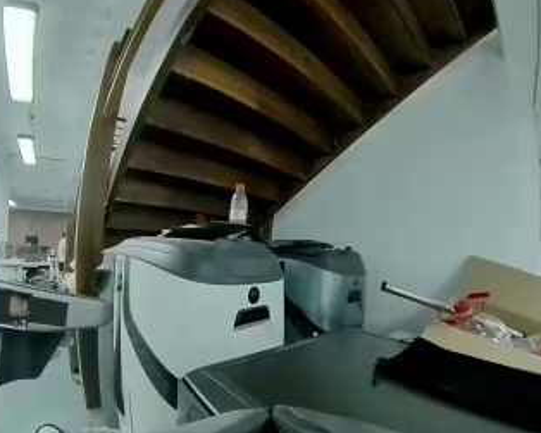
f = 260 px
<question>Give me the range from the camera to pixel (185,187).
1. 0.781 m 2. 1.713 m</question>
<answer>2</answer>
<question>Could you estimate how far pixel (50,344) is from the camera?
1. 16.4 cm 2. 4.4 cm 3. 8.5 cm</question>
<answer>1</answer>
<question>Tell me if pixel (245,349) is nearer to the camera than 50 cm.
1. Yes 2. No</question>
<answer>2</answer>
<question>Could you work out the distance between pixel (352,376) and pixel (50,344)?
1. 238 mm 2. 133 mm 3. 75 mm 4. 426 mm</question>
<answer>4</answer>
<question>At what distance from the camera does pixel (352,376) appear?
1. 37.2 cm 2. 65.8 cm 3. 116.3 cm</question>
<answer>1</answer>
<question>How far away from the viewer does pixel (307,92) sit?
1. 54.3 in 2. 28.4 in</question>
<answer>1</answer>
